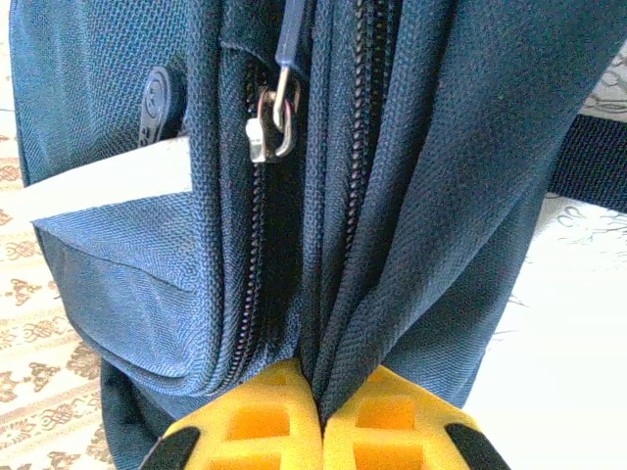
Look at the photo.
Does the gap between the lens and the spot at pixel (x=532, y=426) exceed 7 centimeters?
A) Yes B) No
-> A
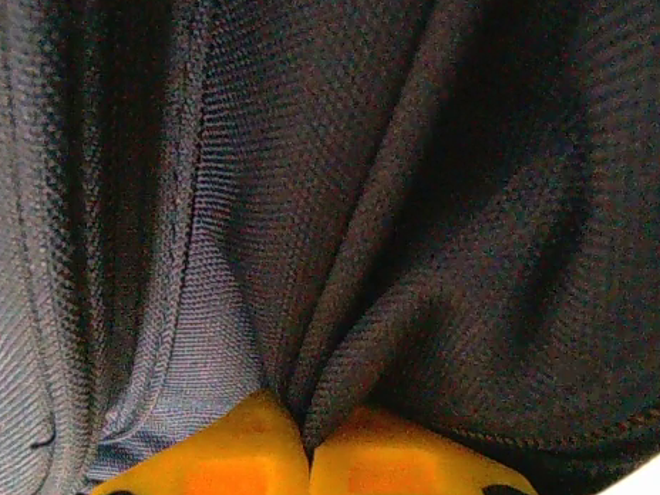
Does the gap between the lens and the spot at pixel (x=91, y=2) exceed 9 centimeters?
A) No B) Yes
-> A
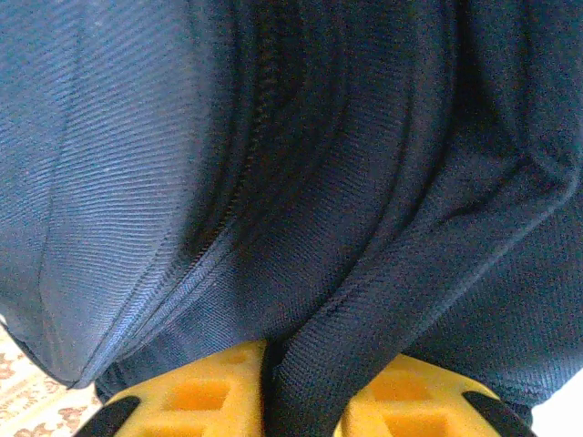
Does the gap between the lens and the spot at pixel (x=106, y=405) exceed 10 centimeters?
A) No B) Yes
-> A
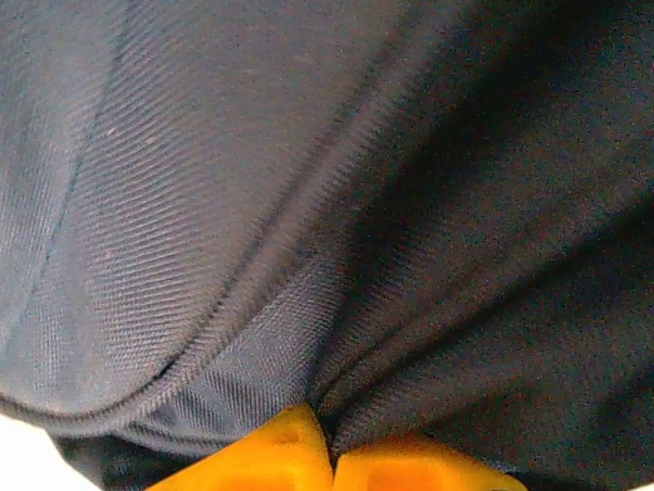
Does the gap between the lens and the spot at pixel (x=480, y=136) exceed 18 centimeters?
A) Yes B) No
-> B
